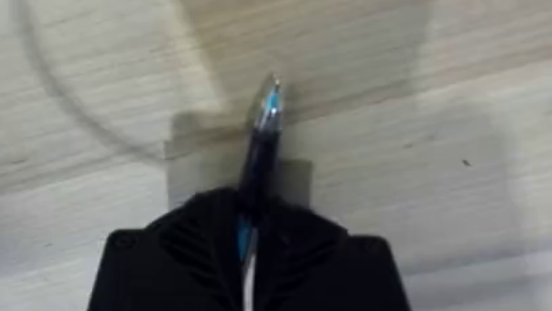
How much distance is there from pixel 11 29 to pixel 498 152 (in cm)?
18.5

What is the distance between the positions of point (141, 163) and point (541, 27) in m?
0.152

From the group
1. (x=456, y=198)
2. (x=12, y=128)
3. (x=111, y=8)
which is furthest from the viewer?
(x=456, y=198)

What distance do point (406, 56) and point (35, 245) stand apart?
17.4 cm

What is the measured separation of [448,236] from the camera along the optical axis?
8.53 inches

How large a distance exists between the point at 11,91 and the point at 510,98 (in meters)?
0.183

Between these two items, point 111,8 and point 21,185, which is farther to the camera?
point 21,185

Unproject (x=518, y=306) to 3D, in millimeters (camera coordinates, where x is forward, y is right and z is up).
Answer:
(238, 113, -71)

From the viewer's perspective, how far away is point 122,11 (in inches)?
6.55

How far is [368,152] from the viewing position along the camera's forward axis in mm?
196

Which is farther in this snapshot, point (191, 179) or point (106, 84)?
point (191, 179)

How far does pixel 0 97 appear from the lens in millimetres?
180

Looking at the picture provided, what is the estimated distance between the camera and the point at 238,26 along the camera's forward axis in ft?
0.559

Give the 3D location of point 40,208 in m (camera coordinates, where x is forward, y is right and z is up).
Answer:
(0.205, -0.101, -0.023)

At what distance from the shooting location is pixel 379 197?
206 millimetres

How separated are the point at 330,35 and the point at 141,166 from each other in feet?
0.290

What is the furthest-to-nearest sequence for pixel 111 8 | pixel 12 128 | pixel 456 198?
pixel 456 198 > pixel 12 128 > pixel 111 8

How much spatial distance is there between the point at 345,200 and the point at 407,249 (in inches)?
1.53

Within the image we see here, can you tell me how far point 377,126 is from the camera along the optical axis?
0.190 metres

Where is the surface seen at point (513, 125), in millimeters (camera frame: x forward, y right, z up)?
(192, 88, 11)

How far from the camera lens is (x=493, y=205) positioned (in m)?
0.210

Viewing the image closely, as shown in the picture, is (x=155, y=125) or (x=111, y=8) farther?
(x=155, y=125)

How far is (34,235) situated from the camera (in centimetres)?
21.2
